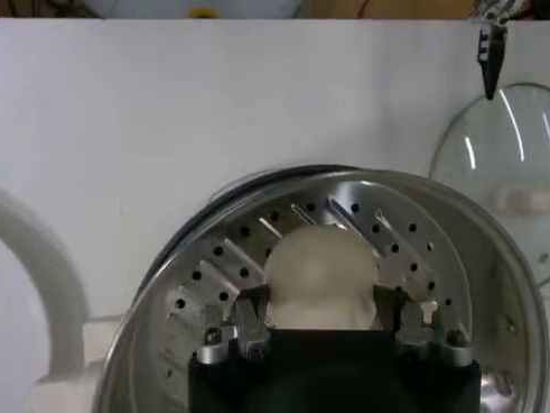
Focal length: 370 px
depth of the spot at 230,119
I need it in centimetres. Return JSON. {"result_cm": 39.0}
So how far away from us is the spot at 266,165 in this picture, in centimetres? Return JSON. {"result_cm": 40.2}
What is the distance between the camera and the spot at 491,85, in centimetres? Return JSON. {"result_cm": 32.1}
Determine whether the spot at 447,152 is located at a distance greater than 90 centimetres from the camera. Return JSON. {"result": false}
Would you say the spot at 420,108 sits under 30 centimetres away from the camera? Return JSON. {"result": false}
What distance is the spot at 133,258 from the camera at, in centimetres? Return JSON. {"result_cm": 38.9}
